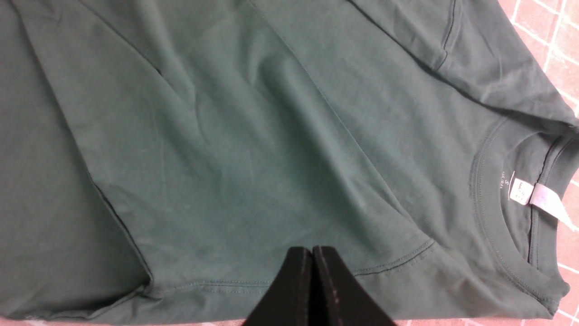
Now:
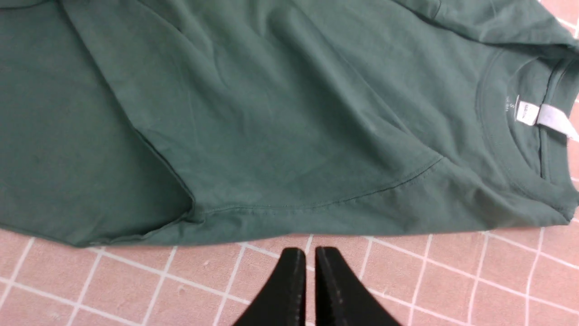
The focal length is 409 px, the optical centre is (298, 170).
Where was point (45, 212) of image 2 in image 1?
out of view
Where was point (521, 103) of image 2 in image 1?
[516, 180]
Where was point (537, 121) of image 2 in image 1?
[530, 201]
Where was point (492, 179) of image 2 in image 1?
[479, 261]
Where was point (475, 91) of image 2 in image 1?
[471, 165]
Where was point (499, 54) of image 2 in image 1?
[500, 125]
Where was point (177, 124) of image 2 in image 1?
[145, 180]
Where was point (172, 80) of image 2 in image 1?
[143, 128]
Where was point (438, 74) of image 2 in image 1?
[435, 143]
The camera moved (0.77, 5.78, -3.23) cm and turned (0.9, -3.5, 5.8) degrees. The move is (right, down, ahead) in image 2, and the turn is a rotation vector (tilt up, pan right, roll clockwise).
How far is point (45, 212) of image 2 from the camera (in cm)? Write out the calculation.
In image 1: out of view, so can't triangulate
Depth ≈ 30.0 cm
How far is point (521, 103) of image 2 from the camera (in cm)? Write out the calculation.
In image 1: (516, 180)
Lens distortion: small
With the camera's turn undone = (516, 180) rotated by (-0.9, 3.5, -5.8) degrees = (549, 163)
Shift in y = 163 - 103 = 60 px
Pixels from centre = 163 - 170 = -7 px
Depth = (focal length × move down - pixels from centre × move ahead) / shift = (409 × 5.78 - (-7) × (-3.23)) / 60 = (2364.02 - 22.61) / 60 = 2341.41 / 60 = 39.0 cm
